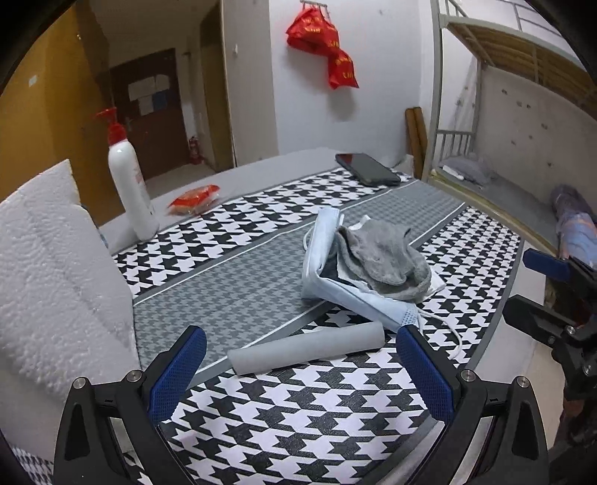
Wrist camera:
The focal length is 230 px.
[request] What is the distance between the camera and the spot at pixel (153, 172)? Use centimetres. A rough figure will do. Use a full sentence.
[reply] In camera coordinates, the spot at pixel (153, 172) has a depth of 291cm.
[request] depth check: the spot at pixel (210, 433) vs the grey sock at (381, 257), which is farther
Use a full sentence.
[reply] Depth comparison of the spot at pixel (210, 433) and the grey sock at (381, 257): the farther is the grey sock at (381, 257).
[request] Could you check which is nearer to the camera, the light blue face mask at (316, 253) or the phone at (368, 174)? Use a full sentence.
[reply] From the camera's viewpoint, the closer of the light blue face mask at (316, 253) and the phone at (368, 174) is the light blue face mask.
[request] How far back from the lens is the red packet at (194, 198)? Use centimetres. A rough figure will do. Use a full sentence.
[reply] The red packet at (194, 198) has a depth from the camera of 31cm.
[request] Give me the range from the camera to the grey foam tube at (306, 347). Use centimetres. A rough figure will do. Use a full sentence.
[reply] In this image, the depth of the grey foam tube at (306, 347) is roughly 15cm.
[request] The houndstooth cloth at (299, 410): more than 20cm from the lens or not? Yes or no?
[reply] No.
